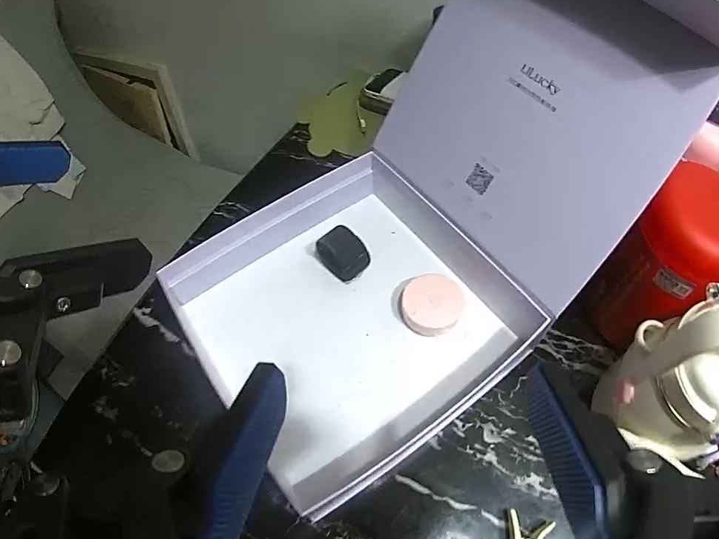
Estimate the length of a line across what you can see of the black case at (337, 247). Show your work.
Real size ~ 4.5 cm
Edge pixels: (324, 234), (361, 272)
Size in pixels = sqrt((361 - 324)**2 + (272 - 234)**2) = 53 px
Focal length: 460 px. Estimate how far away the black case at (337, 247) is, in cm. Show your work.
Depth = focal length * real size / size in pixels = 460 * 4.5 / 53 = 39.1 cm
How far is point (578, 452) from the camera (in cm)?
8.0
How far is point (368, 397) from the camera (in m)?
0.343
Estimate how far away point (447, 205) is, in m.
0.373
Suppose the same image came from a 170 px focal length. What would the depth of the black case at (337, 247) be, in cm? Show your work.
Depth = focal length * real size / size in pixels = 170 * 4.5 / 53 = 14.4 cm
